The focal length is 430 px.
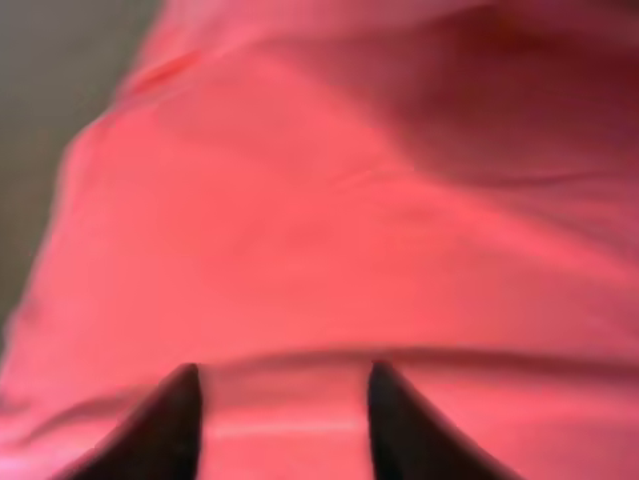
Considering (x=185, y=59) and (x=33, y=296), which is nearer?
(x=185, y=59)

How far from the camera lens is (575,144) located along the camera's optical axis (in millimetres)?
209

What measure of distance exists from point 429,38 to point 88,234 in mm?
233

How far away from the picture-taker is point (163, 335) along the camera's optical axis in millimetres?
259

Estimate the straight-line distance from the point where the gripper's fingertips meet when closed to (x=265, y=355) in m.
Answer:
0.15

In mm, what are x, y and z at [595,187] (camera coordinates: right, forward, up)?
(126, 208, 24)

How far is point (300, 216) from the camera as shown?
23.8 centimetres

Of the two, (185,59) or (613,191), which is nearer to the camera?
(613,191)

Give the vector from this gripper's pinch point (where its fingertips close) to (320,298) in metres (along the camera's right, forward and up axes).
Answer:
(0.008, 0.142, 0.003)

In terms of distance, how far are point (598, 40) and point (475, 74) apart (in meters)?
0.05

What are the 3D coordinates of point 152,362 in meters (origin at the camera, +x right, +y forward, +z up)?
(-0.104, 0.261, -0.076)

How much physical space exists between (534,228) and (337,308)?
4.08 inches

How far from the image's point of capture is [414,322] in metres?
0.23

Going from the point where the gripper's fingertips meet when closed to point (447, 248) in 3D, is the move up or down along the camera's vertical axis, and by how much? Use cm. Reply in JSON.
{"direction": "up", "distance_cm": 3.0}

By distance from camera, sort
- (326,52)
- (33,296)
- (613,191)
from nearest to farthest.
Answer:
(613,191)
(326,52)
(33,296)

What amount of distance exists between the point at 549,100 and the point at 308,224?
0.13 metres

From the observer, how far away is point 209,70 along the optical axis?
0.815 feet

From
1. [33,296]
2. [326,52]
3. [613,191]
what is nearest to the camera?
[613,191]

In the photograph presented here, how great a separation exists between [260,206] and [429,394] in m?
0.13

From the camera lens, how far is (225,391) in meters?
0.25

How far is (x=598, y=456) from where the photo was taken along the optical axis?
0.21 metres

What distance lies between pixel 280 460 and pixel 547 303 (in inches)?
6.45

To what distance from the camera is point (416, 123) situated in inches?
8.81

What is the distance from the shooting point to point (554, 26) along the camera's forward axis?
21.0cm

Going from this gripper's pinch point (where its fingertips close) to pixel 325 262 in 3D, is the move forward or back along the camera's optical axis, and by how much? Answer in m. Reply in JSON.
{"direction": "forward", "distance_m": 0.141}

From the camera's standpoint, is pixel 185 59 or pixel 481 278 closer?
pixel 481 278

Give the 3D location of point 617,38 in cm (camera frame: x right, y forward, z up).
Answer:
(13.3, 20.4, 9.1)
